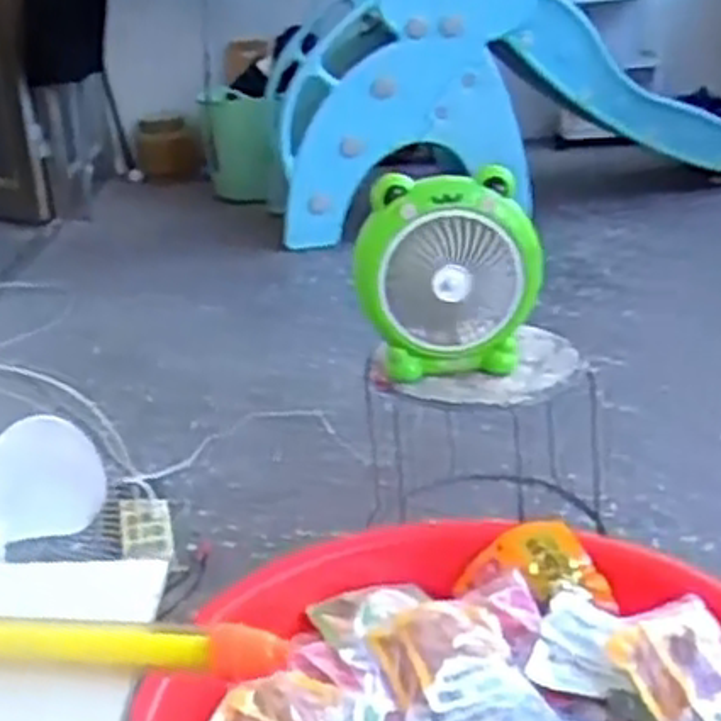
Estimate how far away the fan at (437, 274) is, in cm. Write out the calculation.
Edges: (448, 175), (448, 375)
Physical span ≈ 26.4 cm
Span in the image = 375 - 175 = 200 px
Focal length ≈ 1040 px
Depth = focal length · physical span / span in the image = 1040 · 26.4 / 200 = 137.3 cm
